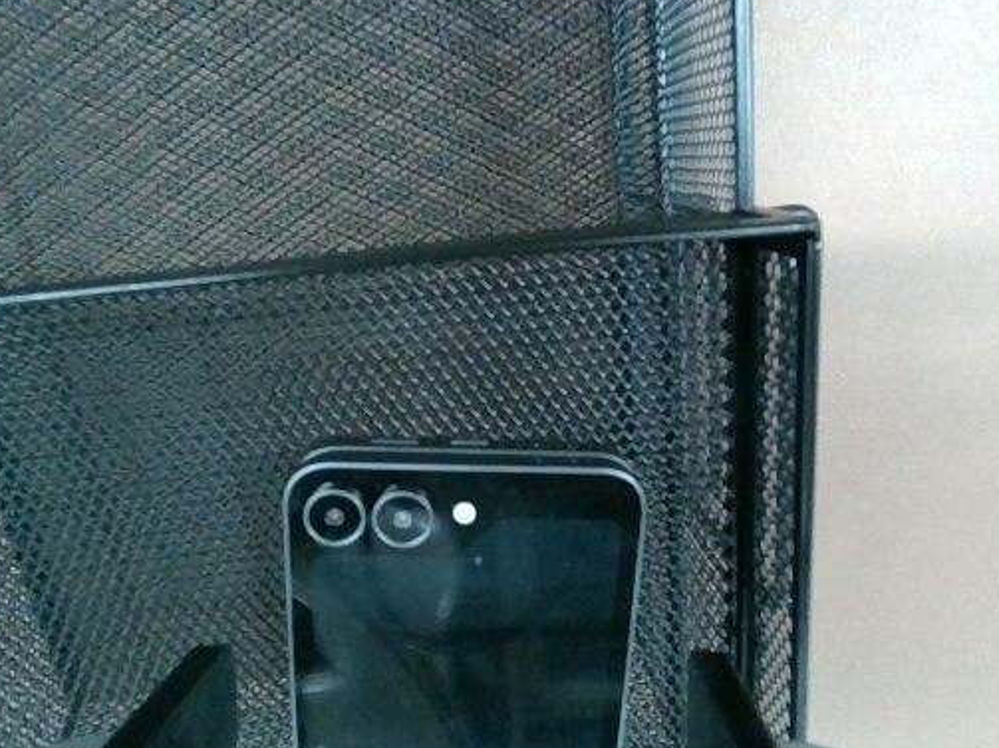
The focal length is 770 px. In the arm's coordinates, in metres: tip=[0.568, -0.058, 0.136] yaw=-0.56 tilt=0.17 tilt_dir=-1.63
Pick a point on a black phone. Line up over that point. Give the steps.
Black phone: pixel (463, 576)
Going straight down, the gripper lands at: (468, 669)
Offset right in the picture ≈ 0.000 m
Offset up in the picture ≈ 0.025 m
Picture right, in the arm's axes = (cos(yaw), sin(yaw)) = (cos(-0.56), sin(-0.56)) = (0.847, -0.531)
Picture up, in the arm's axes = (-sin(yaw), cos(yaw)) = (0.531, 0.847)
Move = offset right · picture right + offset up · picture up = 0.000 · (0.847, -0.531) + 0.025 · (0.531, 0.847) = (0.013, 0.021) m
Target = tip + move = (0.568, -0.058) + (0.013, 0.021) = (0.581, -0.037) m
Distance to move = √(0.013² + 0.021²) = 0.025 m
Lined up to begin with (within 0.02 m)? 0.025 ≥ 0.02, so no
